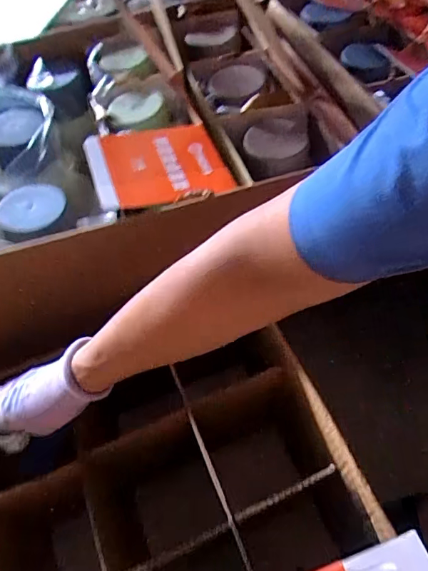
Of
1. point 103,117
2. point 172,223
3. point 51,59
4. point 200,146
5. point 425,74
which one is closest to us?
point 425,74

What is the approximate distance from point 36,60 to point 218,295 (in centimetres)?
70.1

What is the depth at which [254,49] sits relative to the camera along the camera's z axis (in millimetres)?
743

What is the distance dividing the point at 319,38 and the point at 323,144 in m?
0.25

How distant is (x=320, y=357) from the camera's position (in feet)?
2.23

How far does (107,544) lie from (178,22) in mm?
842

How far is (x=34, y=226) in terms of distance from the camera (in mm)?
557

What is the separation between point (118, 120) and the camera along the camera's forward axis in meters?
0.69

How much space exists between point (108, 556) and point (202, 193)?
0.45 meters

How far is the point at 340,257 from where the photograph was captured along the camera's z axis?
242 millimetres

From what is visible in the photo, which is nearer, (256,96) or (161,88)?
(256,96)

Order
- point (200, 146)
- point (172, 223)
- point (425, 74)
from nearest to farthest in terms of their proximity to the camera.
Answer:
1. point (425, 74)
2. point (172, 223)
3. point (200, 146)

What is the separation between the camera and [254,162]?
2.006 feet

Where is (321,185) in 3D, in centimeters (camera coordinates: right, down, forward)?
(6.0, -5.6, 24.9)

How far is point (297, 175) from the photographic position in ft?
1.78

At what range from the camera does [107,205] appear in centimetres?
52.5

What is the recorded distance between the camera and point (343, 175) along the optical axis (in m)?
0.23

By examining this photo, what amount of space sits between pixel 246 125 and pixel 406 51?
0.787 ft

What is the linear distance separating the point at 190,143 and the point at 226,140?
0.05 metres

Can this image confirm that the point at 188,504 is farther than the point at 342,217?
Yes

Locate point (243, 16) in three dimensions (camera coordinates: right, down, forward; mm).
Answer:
(56, -507, 835)

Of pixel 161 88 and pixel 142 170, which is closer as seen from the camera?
pixel 142 170

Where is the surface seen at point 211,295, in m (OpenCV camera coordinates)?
(-0.002, 0.007, 0.303)
